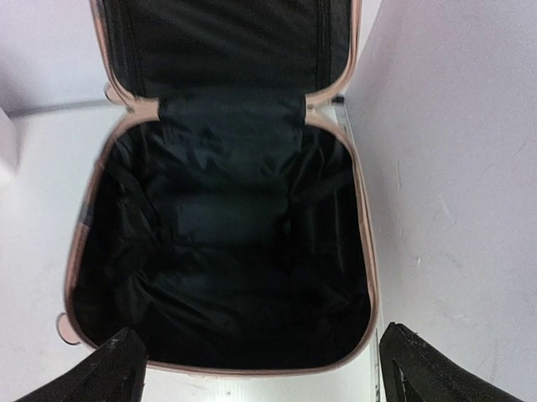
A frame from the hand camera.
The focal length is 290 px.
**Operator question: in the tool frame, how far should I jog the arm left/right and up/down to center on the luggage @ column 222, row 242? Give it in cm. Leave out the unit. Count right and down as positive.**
[-6, 17]

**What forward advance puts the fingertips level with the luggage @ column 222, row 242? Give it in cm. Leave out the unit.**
32

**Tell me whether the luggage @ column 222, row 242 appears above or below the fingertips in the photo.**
above

